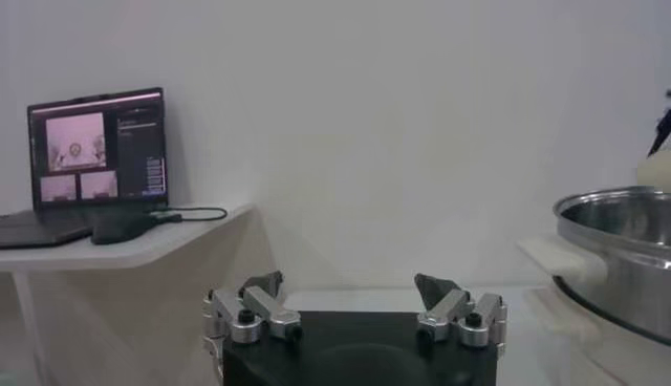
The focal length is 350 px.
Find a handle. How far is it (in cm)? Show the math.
Position in the image: (562, 259)
Edges: (523, 240), (604, 279)
Span in the image = sqrt((604 - 523)^2 + (279 - 240)^2) = 90 px
Actual span: about 8.2 cm
Depth = focal length * actual span / span in the image = 350 * 8.2 / 90 = 31.9 cm
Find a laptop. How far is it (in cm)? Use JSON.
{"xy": [99, 172], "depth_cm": 76.7}
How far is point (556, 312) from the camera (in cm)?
32.9
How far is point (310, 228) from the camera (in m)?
0.740
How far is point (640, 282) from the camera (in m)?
0.258
